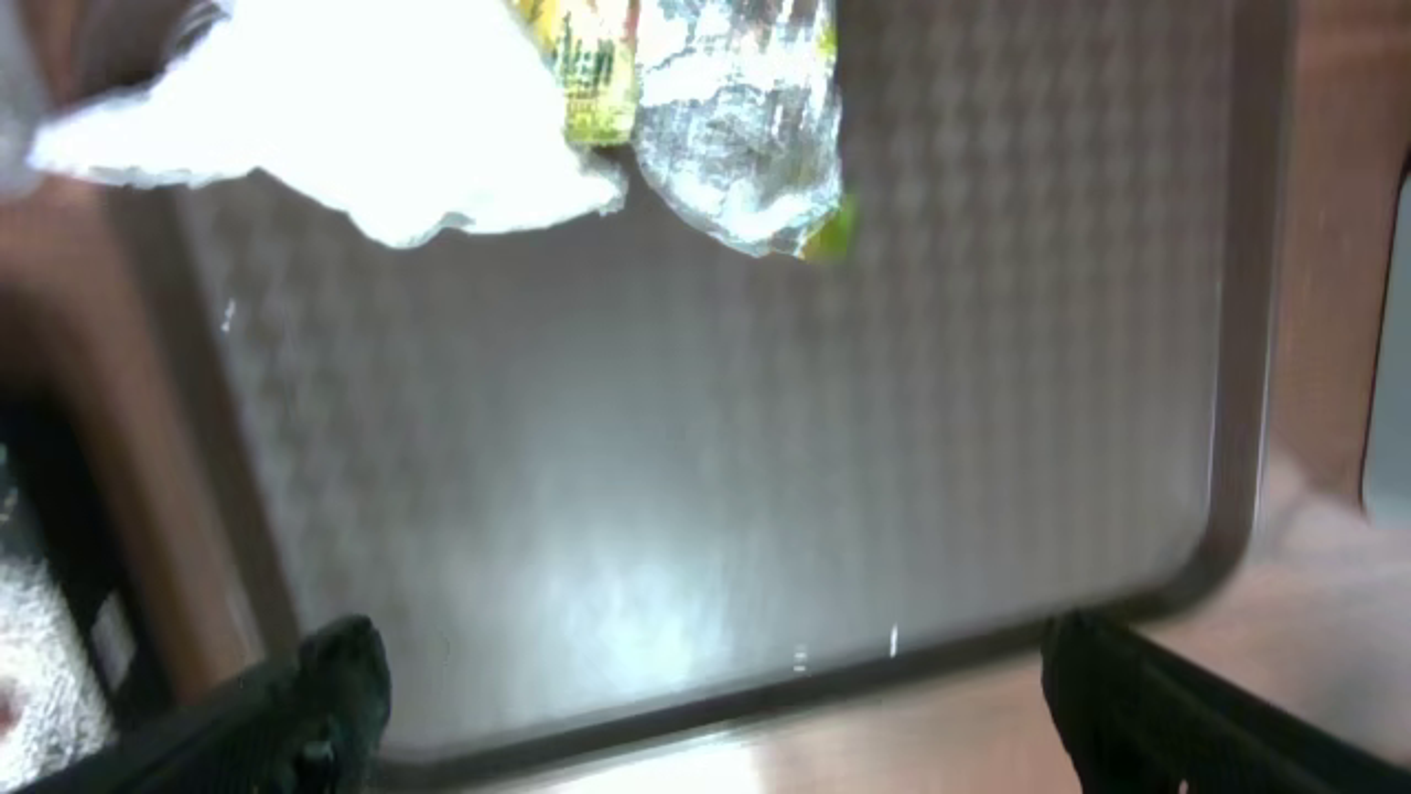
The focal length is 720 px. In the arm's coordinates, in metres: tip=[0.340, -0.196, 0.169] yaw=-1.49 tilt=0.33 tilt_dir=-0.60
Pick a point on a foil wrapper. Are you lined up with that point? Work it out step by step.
Foil wrapper: pixel (737, 56)
Where the gripper would land: (607, 396)
Offset right in the picture ≈ 0.041 m
Offset up in the picture ≈ 0.113 m
Picture right, in the arm's axes = (cos(yaw), sin(yaw)) = (cos(-1.49), sin(-1.49)) = (0.081, -0.997)
Picture up, in the arm's axes = (-sin(yaw), cos(yaw)) = (0.997, 0.081)
Move = offset right × picture right + offset up × picture up = 0.041 × (0.081, -0.997) + 0.113 × (0.997, 0.081) = (0.116, -0.032) m
Goal = tip + move = (0.340, -0.196) + (0.116, -0.032) = (0.456, -0.228) m
Distance to move = √(0.116² + (-0.032)²) = 0.120 m
Lined up (within 0.02 m)? 0.120 ≥ 0.02, so no
